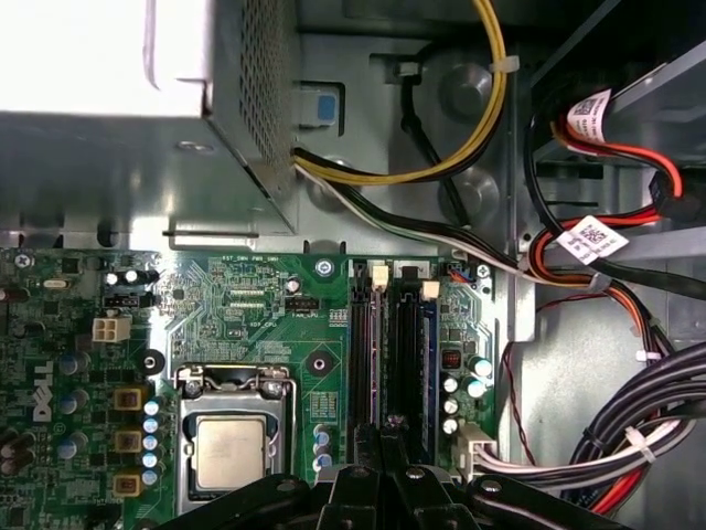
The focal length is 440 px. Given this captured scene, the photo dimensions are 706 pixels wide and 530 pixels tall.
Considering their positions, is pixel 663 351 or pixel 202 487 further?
pixel 202 487

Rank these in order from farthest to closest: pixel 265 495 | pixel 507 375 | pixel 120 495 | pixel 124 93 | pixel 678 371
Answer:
pixel 507 375
pixel 120 495
pixel 678 371
pixel 265 495
pixel 124 93

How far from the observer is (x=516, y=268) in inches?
7.48

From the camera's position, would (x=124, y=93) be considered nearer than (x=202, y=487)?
Yes

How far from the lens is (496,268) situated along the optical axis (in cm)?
20.8

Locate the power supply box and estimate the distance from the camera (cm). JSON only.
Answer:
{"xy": [145, 133], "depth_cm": 6.3}

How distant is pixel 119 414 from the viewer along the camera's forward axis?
0.626 feet

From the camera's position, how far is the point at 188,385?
191mm

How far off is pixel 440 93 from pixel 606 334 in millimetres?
147

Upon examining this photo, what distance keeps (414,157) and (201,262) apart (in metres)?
0.112

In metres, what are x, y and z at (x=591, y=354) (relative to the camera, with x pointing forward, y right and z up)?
(0.220, 0.122, -0.042)

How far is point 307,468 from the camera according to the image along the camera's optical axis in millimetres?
195

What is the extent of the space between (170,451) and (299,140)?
152 millimetres

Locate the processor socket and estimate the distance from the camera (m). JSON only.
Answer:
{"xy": [230, 453], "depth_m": 0.188}

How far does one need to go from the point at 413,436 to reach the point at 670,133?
157 mm

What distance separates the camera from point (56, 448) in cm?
18.9

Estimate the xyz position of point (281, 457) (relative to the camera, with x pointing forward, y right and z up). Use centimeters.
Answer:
(19.0, -3.0, -8.1)

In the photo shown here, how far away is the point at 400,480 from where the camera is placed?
0.104m

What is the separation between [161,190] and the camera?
4.15 inches
